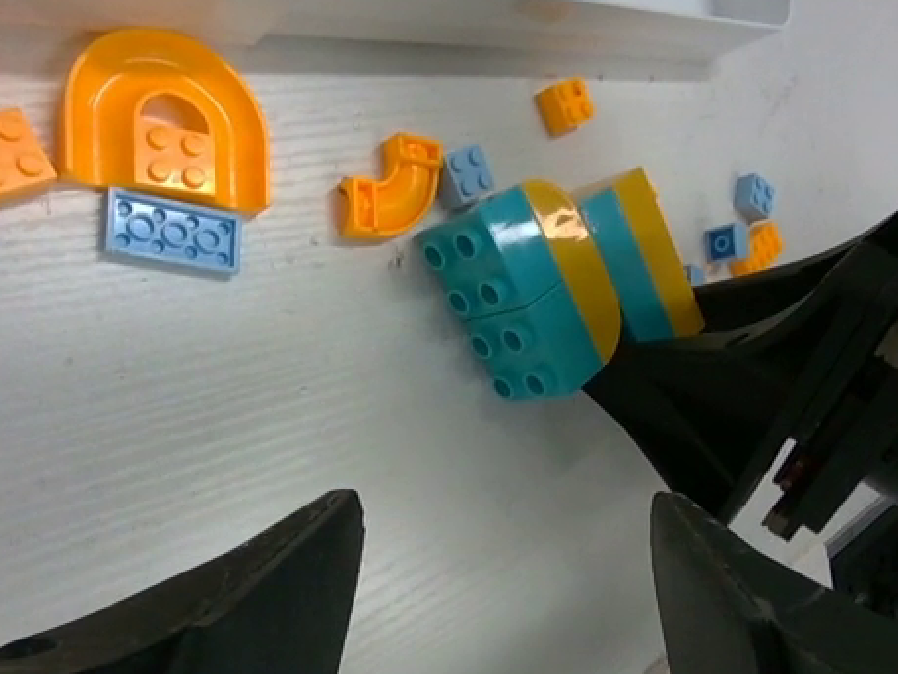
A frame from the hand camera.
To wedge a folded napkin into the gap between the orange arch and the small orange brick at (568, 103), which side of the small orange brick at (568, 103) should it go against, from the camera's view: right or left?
Left

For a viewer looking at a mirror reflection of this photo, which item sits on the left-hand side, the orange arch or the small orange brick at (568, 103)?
The small orange brick

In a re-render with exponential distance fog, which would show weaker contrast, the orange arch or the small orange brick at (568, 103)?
The small orange brick

